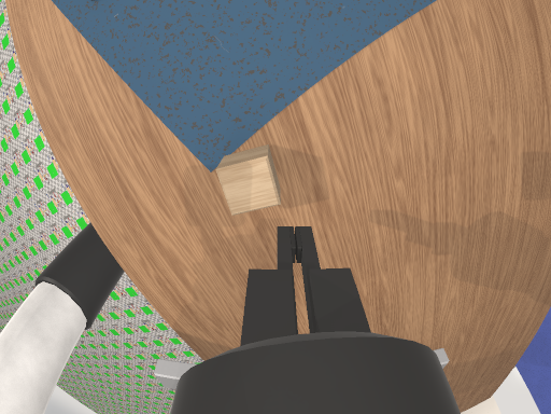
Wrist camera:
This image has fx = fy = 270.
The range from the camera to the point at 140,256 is 21 cm.
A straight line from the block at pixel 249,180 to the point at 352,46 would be 11 cm long.
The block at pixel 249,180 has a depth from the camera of 15 cm.
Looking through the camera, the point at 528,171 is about 18 cm away.
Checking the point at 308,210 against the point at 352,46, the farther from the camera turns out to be the point at 308,210.
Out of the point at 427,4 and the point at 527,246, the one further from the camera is the point at 527,246.
